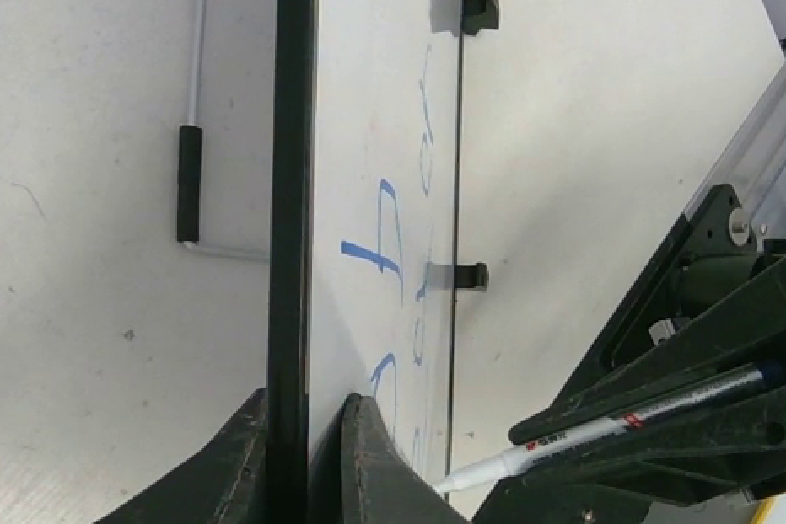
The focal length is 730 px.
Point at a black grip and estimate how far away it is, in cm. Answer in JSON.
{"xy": [193, 137], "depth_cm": 33.5}
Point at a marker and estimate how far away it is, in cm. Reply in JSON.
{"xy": [748, 378], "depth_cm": 24.4}
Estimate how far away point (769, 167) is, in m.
0.612
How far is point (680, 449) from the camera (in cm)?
24.5
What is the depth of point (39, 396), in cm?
30.1
